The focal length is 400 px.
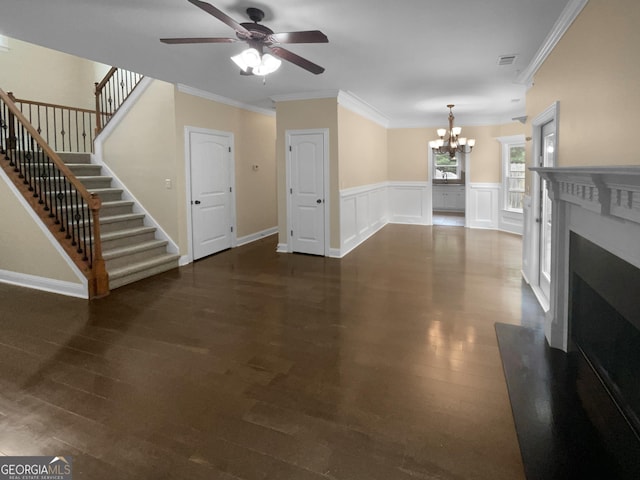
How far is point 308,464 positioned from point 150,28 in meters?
3.69

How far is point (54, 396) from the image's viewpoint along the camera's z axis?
249 centimetres

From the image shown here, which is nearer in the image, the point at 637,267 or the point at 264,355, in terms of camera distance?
the point at 637,267

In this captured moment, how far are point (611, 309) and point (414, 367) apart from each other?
1254 millimetres

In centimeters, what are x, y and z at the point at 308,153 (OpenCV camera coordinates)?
(-19, -140, 646)

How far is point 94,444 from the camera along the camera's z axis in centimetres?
205

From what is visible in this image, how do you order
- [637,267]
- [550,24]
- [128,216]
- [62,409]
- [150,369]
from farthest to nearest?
[128,216] > [550,24] > [150,369] > [62,409] > [637,267]

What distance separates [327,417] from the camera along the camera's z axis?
228cm

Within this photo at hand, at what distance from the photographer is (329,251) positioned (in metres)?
6.53

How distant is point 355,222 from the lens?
730cm

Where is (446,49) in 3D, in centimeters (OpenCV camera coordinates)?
(130, -196, 410)

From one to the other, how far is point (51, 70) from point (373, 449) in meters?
8.60

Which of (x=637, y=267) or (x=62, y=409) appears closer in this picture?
(x=637, y=267)

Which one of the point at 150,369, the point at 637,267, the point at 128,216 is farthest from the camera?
the point at 128,216

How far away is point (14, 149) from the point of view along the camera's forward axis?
193 inches

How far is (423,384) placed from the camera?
262cm

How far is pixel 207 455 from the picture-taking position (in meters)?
1.98

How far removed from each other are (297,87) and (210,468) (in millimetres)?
5148

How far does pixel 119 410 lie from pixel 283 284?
108 inches

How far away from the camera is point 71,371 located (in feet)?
9.23

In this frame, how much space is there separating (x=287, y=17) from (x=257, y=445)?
3.12 m

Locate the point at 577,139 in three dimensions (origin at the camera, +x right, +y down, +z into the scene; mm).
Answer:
(1935, -755, 2998)
